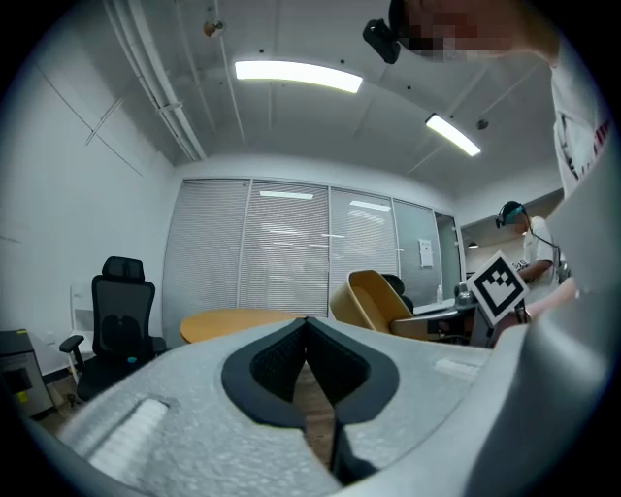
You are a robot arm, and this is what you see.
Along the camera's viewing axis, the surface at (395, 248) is 207.8 cm out.
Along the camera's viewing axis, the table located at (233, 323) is 96.2 cm out.
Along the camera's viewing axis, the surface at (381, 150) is 243.7 cm out.
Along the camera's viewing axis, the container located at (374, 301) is 23.6 cm out.
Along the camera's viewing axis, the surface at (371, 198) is 215.6 cm out.
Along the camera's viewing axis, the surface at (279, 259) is 174.3 cm out.
